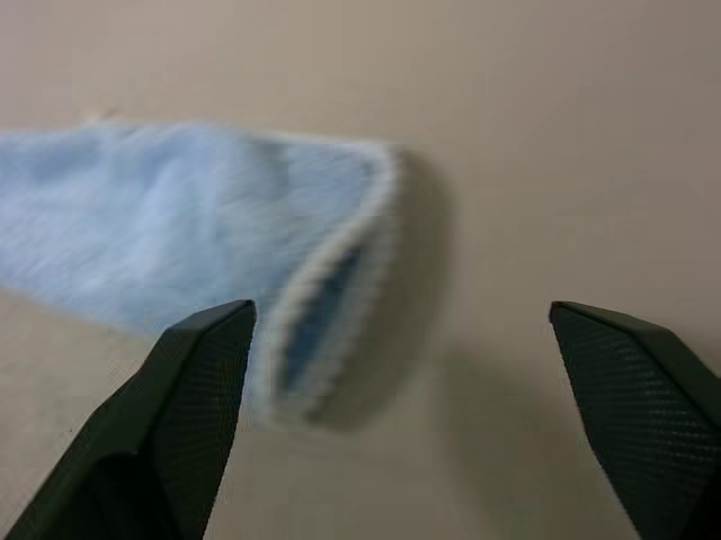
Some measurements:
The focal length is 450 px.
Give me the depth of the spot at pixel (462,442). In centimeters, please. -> About 11.9 cm.
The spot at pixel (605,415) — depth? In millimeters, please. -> About 82 mm.
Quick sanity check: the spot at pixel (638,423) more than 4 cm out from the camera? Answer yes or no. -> Yes.
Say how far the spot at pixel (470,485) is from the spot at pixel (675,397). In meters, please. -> About 0.064 m.
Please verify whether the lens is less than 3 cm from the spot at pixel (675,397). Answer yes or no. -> No.
